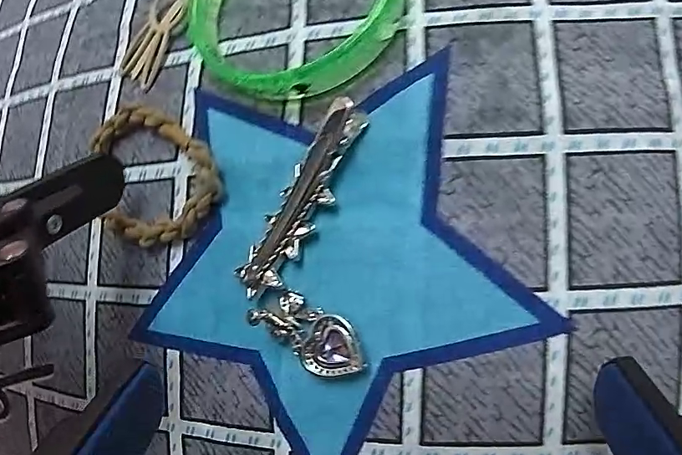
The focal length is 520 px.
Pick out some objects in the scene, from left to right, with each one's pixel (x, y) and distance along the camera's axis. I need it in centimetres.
1. brown braided hair tie: [207, 191]; 15.5 cm
2. silver hair accessory: [325, 344]; 14.2 cm

